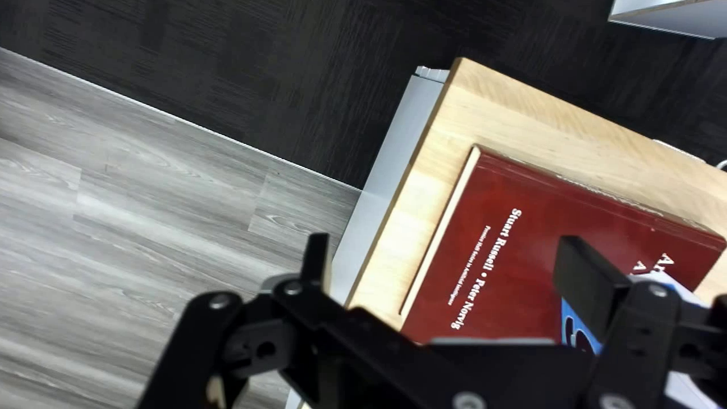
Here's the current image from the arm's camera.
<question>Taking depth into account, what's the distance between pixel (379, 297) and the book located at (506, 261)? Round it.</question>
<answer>That's roughly 14 centimetres.</answer>
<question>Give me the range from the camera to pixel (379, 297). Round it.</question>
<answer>44 centimetres or so.</answer>
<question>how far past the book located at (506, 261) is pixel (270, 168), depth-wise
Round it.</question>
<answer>by 93 centimetres</answer>
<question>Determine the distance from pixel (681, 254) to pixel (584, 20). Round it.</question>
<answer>About 102 centimetres apart.</answer>
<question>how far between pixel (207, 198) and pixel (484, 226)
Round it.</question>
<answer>~116 centimetres</answer>
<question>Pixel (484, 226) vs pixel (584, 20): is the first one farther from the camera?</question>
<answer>No.</answer>
